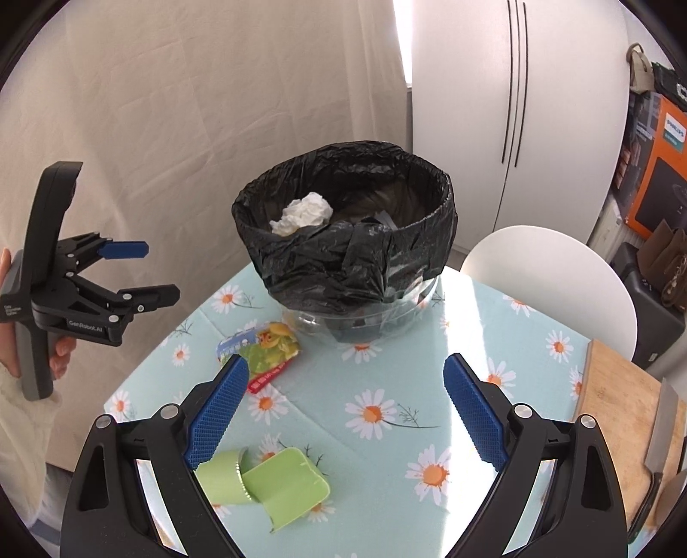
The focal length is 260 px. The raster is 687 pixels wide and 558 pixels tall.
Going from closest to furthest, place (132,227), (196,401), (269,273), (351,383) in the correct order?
(196,401)
(269,273)
(351,383)
(132,227)

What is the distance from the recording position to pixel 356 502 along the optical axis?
0.209 meters

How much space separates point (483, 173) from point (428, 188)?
3.295ft

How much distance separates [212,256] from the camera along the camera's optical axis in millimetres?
629

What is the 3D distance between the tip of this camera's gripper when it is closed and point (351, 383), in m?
0.197

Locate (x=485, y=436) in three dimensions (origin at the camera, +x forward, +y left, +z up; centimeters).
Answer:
(6.9, -4.8, -5.1)

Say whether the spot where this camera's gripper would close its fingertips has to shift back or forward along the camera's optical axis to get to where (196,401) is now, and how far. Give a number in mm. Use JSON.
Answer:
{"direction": "back", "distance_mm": 54}

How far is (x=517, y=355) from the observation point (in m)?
0.293

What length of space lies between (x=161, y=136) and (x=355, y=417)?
61.5 centimetres

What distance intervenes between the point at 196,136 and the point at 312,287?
512 mm

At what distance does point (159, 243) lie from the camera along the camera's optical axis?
49.2 cm

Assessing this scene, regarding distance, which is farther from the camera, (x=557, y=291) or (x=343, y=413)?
(x=557, y=291)

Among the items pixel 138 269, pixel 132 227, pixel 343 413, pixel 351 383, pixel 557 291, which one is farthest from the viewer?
pixel 138 269

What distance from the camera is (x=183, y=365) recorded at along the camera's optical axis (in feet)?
1.134

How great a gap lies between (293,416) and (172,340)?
26.0 centimetres

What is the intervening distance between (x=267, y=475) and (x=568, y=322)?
49.6 centimetres

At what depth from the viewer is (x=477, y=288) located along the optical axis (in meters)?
0.376

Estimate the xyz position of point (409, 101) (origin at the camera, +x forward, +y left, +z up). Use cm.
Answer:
(101.5, -32.0, 87.9)

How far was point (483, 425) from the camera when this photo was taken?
2.83 inches

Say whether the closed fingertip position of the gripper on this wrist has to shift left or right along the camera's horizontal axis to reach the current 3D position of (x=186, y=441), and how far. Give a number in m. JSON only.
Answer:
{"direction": "left", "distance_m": 0.048}

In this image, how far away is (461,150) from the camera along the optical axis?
40.54 inches

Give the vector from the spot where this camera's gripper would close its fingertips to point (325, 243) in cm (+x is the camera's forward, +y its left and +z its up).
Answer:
(4.8, 1.3, 6.5)

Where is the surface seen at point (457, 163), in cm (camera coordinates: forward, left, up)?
(109.3, -55.2, 58.9)

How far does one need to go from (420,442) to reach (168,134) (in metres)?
0.684

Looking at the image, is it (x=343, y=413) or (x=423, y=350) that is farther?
(x=423, y=350)

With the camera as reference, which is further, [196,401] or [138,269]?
[138,269]

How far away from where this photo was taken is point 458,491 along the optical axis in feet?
0.651
